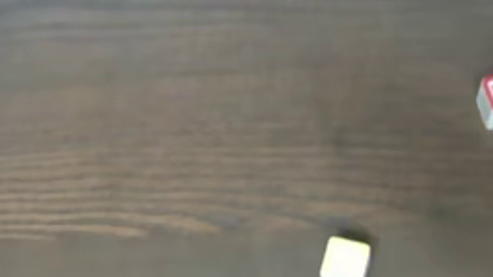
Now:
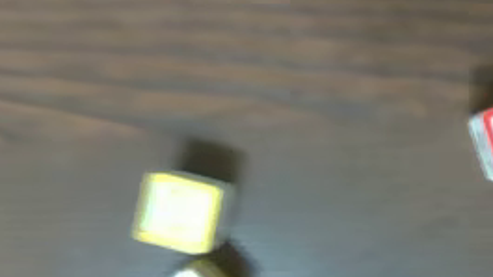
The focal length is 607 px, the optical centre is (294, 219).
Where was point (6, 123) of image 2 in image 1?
[227, 219]
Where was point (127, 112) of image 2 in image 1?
[305, 213]
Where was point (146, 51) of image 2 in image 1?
[318, 179]
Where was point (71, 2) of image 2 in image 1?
[274, 153]
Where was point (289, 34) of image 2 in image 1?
[404, 171]
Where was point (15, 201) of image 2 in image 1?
[227, 266]
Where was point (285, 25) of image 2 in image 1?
[402, 166]
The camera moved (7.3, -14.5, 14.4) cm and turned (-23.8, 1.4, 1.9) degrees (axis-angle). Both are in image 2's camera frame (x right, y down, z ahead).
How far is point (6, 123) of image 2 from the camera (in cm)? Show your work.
In image 1: (227, 219)
Lens distortion: small
Without the rotation = (227, 219) rotated by (23.8, -1.4, -1.9) degrees = (200, -46)
Shift in x = 200 − 6 = 194 px
Pixels from centre = 200 − 294 = -94 px
Depth = (focal length × move right − pixels from centre × move ahead) / shift = (607 × 7.3 − (-94) × 14.4) / 194 = (4431.1 − (-1353.6)) / 194 = 5784.7 / 194 = 29.8 cm
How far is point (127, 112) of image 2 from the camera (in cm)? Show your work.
In image 1: (305, 213)
Lens distortion: small
Without the rotation = (305, 213) rotated by (23.8, -1.4, -1.9) degrees = (286, -56)
Shift in y = -56 − 112 = -168 px
Pixels from centre = -56 − 219 = -275 px
Depth = (focal length × move down − pixels from centre × move ahead) / shift = (607 × (-14.5) − (-275) × 14.4) / (-168) = (-8801.5 − (-3960)) / (-168) = -4841.5 / (-168) = 28.8 cm
